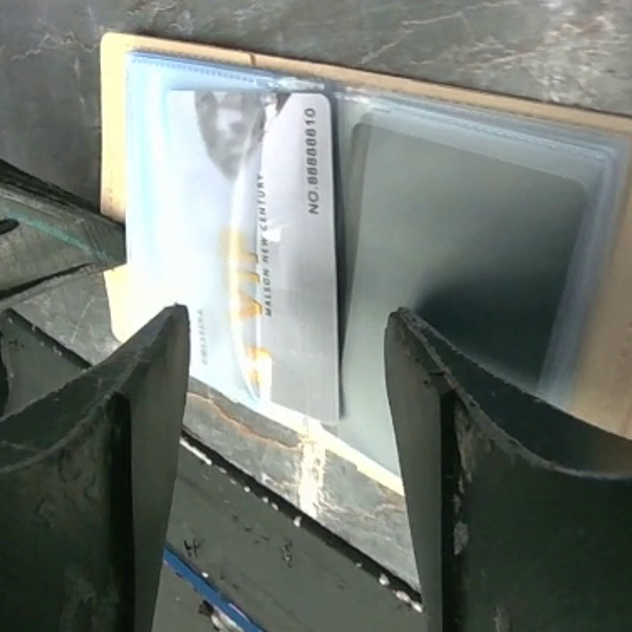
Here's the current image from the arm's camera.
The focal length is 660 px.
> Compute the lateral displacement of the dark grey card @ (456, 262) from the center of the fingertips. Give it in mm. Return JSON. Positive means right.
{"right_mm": 38}
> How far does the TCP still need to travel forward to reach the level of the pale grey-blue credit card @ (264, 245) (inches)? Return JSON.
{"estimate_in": 1.1}
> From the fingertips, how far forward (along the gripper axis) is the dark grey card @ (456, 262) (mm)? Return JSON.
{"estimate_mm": 7}
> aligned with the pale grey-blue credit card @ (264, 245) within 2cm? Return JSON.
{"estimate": true}
